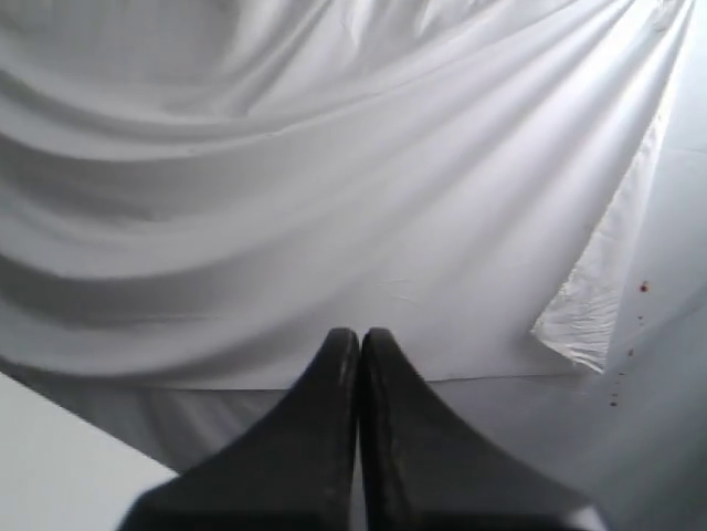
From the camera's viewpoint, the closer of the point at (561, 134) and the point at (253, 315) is the point at (561, 134).
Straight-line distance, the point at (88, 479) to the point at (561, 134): 0.99 meters.
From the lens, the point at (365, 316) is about 1.24 meters away.
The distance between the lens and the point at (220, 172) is 1.31 meters.
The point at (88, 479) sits 0.82 meters from the camera.
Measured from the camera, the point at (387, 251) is 1.20 meters away.
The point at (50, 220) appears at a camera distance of 1.56 meters.
